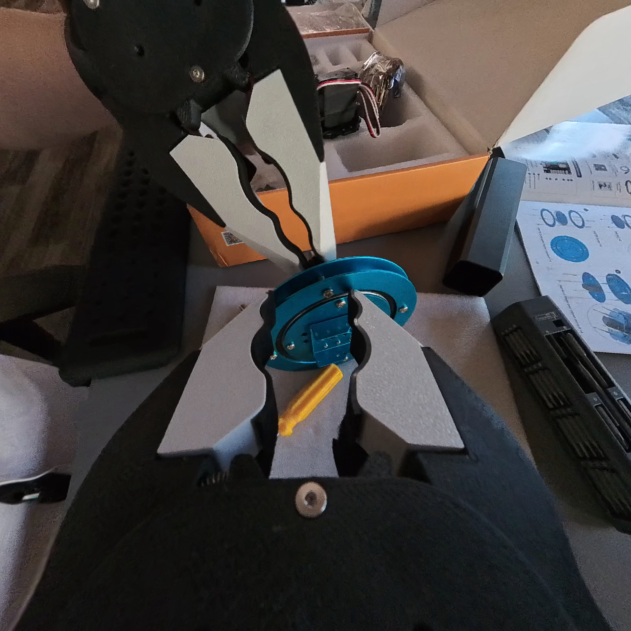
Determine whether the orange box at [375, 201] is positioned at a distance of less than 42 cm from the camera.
Yes.

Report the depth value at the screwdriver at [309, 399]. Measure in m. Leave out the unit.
0.213

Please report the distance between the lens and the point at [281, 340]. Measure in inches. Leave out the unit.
6.7

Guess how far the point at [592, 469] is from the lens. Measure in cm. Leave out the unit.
19.3

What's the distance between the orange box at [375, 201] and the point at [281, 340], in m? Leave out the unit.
0.181

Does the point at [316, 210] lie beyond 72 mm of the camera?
Yes.

